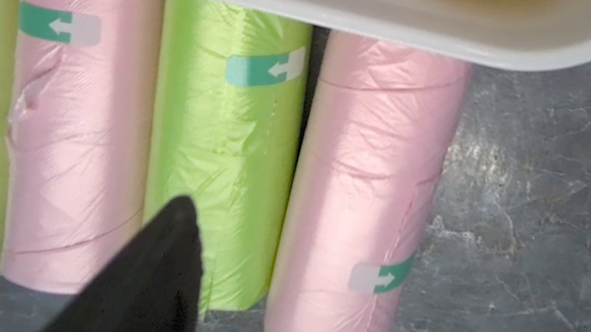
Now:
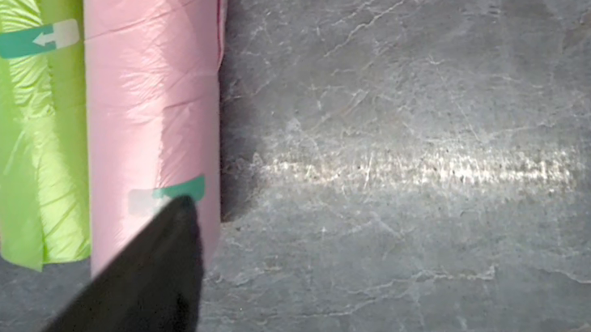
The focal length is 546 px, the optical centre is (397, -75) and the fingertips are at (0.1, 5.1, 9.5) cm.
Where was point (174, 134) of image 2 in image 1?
[403, 212]
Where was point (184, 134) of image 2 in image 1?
[413, 213]
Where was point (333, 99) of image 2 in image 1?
[545, 183]
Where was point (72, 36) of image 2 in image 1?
[300, 68]
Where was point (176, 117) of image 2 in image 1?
[419, 193]
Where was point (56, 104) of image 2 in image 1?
[266, 143]
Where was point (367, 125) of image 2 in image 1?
[574, 217]
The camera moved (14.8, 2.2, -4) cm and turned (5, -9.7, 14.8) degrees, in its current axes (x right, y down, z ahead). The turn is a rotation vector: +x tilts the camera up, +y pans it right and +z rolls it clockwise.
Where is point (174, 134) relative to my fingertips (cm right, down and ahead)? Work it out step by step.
Same point in image 1: (403, 212)
Lens distortion: small
Without the rotation = (403, 212) rotated by (-5, 9.7, -14.8) degrees = (585, 260)
Disparity in x = 585 − 174 = 411 px
Pixels from centre = 585 − 397 = 188 px
Depth = (focal length × move right − pixels from centre × move ahead) / disparity = (546 × 14.8 − 188 × (-4)) / 411 = (8080.8 − (-752)) / 411 = 8832.8 / 411 = 21.5 cm
Right of the camera ≈ -8.8 cm
Down from the camera ≈ 7.7 cm
From the fingertips = (right, down, depth) − fingertips = (-8.8, 7.7, 21.5) − (0.1, 5.1, 9.5) = (-8.9, 2.6, 12.0) cm
Would the fingertips close on that exact spot? no
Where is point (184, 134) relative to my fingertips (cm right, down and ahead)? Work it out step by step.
Same point in image 1: (413, 213)
Lens distortion: small
Without the rotation = (413, 213) rotated by (-5, 9.7, -14.8) degrees = (596, 260)
Disparity in x = 596 − 184 = 412 px
Pixels from centre = 596 − 397 = 199 px
Depth = (focal length × move right − pixels from centre × move ahead) / disparity = (546 × 14.8 − 199 × (-4)) / 412 = (8080.8 − (-796)) / 412 = 8876.8 / 412 = 21.5 cm
Right of the camera ≈ -8.5 cm
Down from the camera ≈ 7.7 cm
From the fingertips = (right, down, depth) − fingertips = (-8.5, 7.7, 21.5) − (0.1, 5.1, 9.5) = (-8.6, 2.6, 12.0) cm
Would the fingertips close on that exact spot? no
